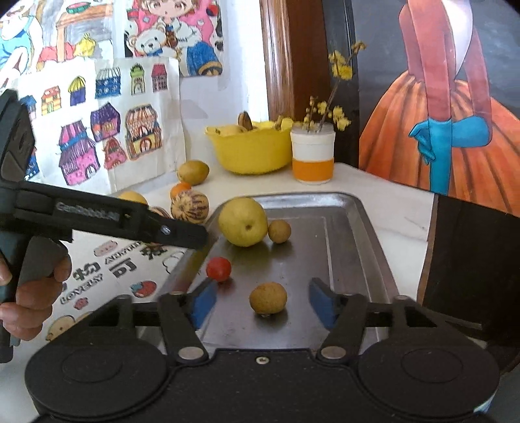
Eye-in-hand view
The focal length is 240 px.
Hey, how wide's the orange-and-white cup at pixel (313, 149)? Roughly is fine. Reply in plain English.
Roughly 0.07 m.
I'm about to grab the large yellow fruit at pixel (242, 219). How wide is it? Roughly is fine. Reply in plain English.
0.05 m wide.
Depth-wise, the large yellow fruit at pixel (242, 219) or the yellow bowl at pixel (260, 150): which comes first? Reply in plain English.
The large yellow fruit is the nearer one.
